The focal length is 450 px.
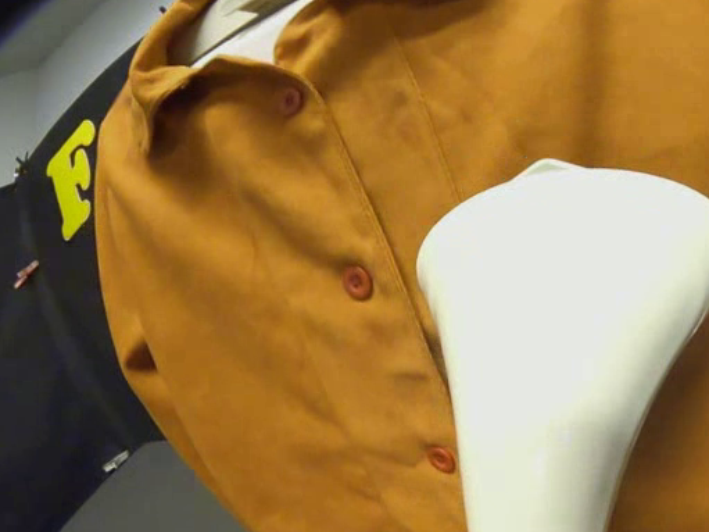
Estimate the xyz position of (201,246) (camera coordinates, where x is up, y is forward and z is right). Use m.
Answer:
(0.015, 0.225, -0.079)

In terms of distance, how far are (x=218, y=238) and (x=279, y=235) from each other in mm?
41

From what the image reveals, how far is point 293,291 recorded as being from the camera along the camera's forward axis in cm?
20.6

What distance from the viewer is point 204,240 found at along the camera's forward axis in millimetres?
225

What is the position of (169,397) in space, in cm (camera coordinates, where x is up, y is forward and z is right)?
(-8.1, 25.8, -12.1)

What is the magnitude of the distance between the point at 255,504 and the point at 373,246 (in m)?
0.190

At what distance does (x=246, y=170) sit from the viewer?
8.13 inches

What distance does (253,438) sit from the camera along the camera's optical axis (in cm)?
23.1

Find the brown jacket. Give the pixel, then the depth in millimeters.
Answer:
[305, 306], 202 millimeters

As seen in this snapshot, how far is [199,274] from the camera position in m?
0.228

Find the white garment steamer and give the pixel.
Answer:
[561, 375]

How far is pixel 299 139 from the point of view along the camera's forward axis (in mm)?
192

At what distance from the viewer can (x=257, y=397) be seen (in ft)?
0.752

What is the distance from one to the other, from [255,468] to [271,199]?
6.40 inches

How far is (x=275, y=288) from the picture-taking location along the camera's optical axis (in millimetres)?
213
